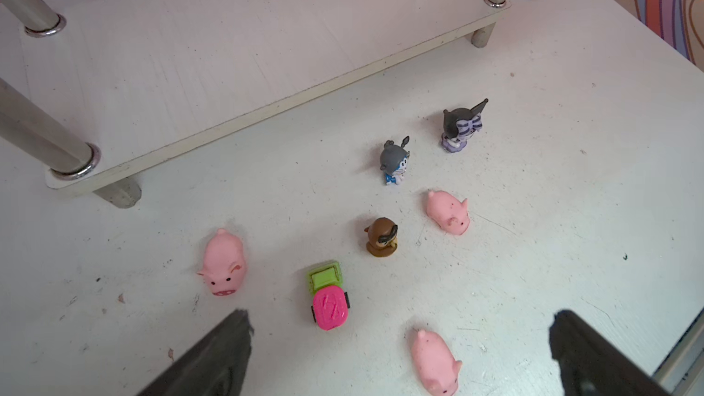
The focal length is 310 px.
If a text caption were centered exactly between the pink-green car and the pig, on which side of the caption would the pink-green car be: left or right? left
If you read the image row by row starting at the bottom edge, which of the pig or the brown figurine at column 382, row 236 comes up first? the pig
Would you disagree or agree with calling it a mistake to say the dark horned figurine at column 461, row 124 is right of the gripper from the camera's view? disagree
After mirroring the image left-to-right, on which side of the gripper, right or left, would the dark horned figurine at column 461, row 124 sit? left
